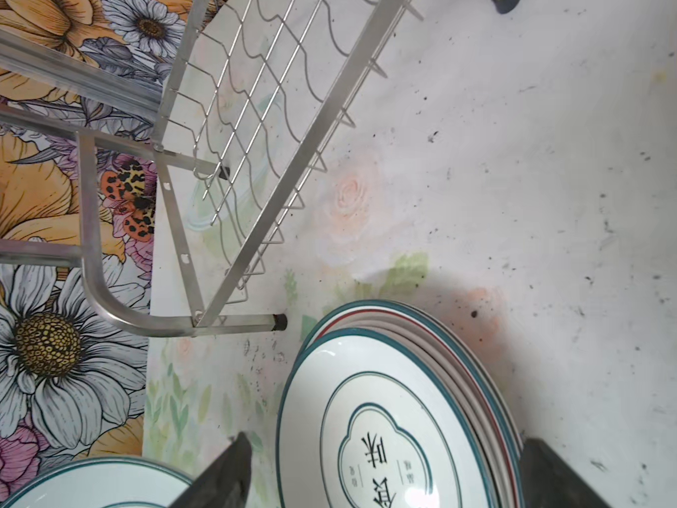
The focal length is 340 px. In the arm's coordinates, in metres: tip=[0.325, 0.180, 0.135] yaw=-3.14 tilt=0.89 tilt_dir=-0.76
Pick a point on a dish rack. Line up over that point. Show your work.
Dish rack: pixel (257, 159)
Where the gripper would land: (529, 382)
Error right in the image ≈ -0.305 m
Error up in the image ≈ 0.200 m
Image right, in the arm's axes = (cos(yaw), sin(yaw)) = (cos(-3.14), sin(-3.14)) = (-1.000, -0.002)
Image up, in the arm's axes = (-sin(yaw), cos(yaw)) = (0.002, -1.000)
Move = error right × image right + error up × image up = -0.305 × (-1.000, -0.002) + 0.200 × (0.002, -1.000) = (0.305, -0.199) m
Target = tip + move = (0.325, 0.180) + (0.305, -0.199) = (0.630, -0.019) m
Length of the move = √(0.305² + (-0.199)²) = 0.364 m
Lined up already (within 0.02 m)? 0.364 ≥ 0.02, so no
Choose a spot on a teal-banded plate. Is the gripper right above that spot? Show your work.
Teal-banded plate: pixel (91, 504)
Where the gripper would land: (529, 382)
Error right in the image ≈ -0.198 m
Error up in the image ≈ -0.068 m
Image right, in the arm's axes = (cos(yaw), sin(yaw)) = (cos(-3.14), sin(-3.14)) = (-1.000, -0.002)
Image up, in the arm's axes = (-sin(yaw), cos(yaw)) = (0.002, -1.000)
Move = error right × image right + error up × image up = -0.198 × (-1.000, -0.002) + (-0.068) × (0.002, -1.000) = (0.198, 0.068) m
Target = tip + move = (0.325, 0.180) + (0.198, 0.068) = (0.523, 0.248) m
Length of the move = √(0.198² + 0.068²) = 0.209 m
Lined up (within 0.02 m)? 0.209 ≥ 0.02, so no
